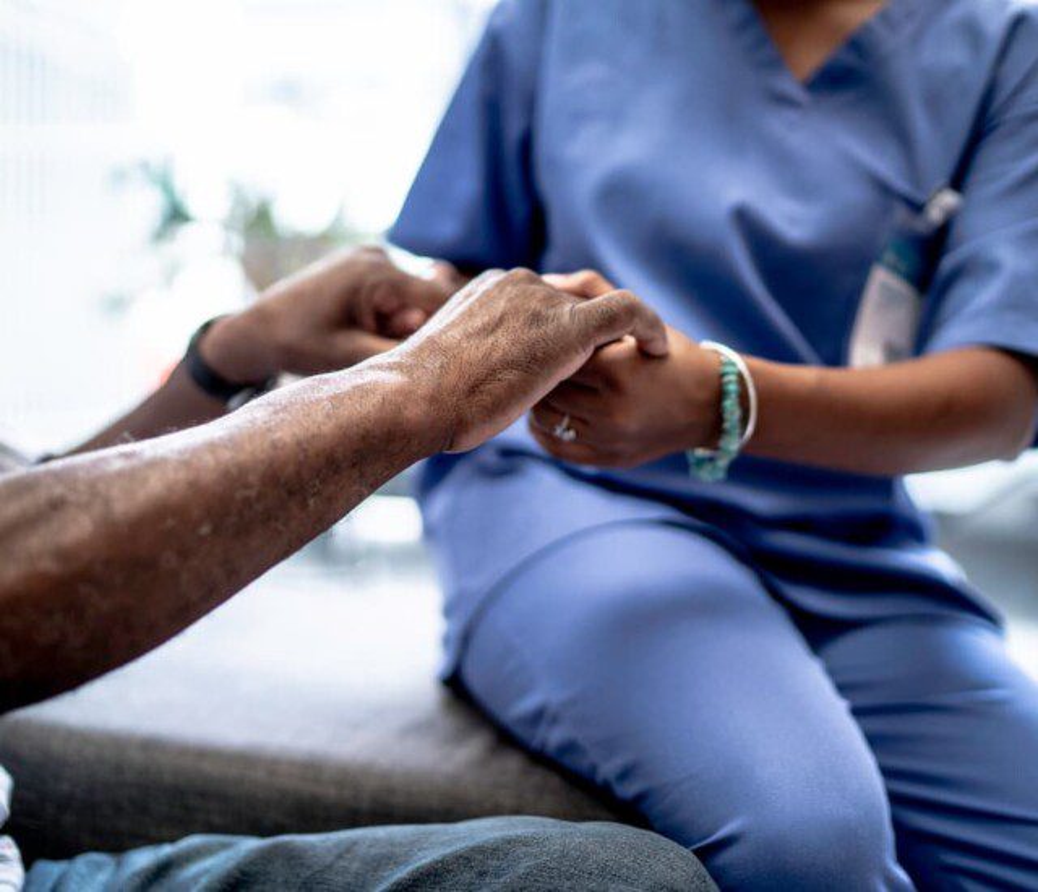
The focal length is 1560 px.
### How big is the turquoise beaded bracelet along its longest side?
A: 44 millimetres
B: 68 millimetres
B

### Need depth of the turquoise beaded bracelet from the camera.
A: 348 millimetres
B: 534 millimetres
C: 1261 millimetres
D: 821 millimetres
D

